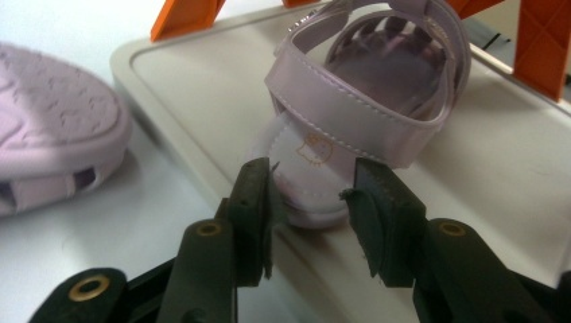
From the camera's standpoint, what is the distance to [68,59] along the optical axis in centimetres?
16.4

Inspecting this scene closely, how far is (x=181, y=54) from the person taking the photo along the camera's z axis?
0.170m

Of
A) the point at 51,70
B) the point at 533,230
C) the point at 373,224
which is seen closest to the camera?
the point at 373,224

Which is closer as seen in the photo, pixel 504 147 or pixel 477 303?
pixel 477 303

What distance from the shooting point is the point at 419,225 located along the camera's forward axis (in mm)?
71

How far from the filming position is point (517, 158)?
0.181 m

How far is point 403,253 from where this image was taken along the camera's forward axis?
2.83 inches

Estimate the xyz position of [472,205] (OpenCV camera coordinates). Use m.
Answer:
(0.097, 0.023, 0.151)

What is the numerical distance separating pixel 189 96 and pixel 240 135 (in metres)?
0.036

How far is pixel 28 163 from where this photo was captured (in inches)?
3.40

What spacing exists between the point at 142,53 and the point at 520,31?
26.8 cm

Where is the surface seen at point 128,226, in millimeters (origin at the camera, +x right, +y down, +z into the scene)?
(-63, 26, 117)

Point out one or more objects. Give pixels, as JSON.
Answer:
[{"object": "pink strapped sandal", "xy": [364, 113]}]

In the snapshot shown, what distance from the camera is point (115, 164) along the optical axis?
11.4cm

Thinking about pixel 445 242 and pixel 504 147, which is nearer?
pixel 445 242

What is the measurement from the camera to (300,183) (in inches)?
4.21

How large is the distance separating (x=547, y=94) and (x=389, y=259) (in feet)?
0.814

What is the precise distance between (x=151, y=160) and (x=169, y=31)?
0.083 m
